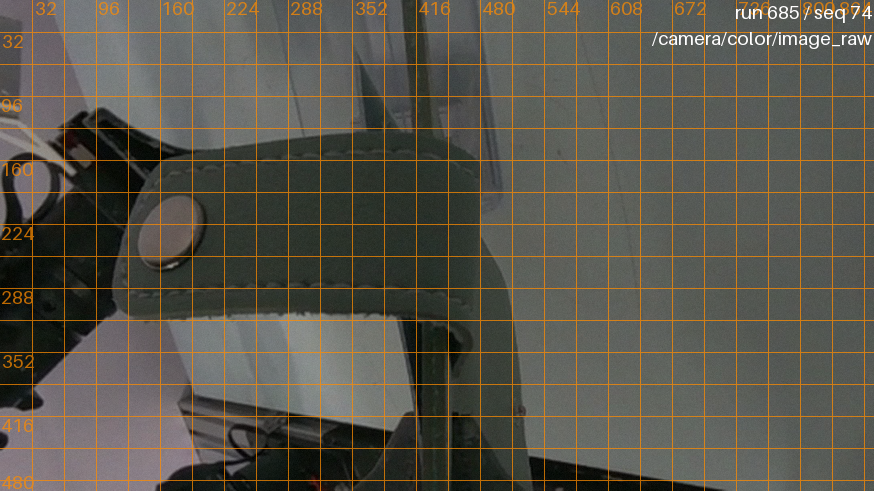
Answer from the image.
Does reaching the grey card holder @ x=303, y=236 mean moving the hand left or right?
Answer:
Left
